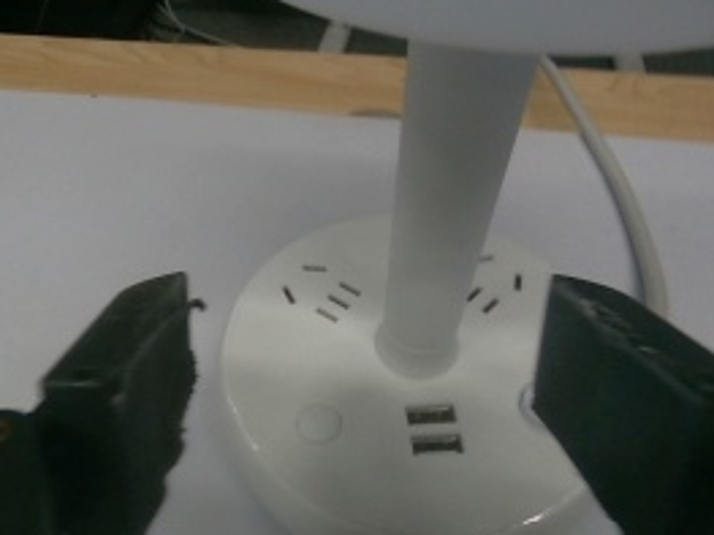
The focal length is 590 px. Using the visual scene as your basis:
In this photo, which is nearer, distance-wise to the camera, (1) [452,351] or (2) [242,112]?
(1) [452,351]

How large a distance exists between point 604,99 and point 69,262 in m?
0.307

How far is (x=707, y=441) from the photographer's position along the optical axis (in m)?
0.070

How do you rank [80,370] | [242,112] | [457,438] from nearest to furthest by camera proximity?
[80,370]
[457,438]
[242,112]

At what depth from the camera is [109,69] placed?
366mm

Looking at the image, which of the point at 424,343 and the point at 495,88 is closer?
the point at 495,88

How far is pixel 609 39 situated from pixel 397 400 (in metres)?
0.116

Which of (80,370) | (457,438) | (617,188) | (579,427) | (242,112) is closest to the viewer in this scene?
(80,370)

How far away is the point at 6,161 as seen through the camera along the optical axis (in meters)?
0.271

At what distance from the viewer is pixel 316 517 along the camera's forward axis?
0.473 ft

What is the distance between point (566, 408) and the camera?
0.093 metres

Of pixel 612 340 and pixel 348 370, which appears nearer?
pixel 612 340

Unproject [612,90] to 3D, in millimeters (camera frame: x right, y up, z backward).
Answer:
(151, 105, -368)

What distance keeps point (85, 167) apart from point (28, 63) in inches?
6.01

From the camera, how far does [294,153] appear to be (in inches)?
11.19

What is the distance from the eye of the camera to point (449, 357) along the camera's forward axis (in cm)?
16.8

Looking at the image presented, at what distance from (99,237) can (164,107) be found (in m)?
0.097

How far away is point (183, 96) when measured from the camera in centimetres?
34.9

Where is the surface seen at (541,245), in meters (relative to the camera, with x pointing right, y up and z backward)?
(0.075, 0.009, -0.250)

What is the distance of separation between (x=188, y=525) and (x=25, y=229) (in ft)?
0.496

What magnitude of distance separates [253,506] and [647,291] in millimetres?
161

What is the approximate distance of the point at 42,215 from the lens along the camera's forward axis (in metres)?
0.248

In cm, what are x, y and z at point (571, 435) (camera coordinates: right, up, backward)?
(3.2, -2.6, -9.2)
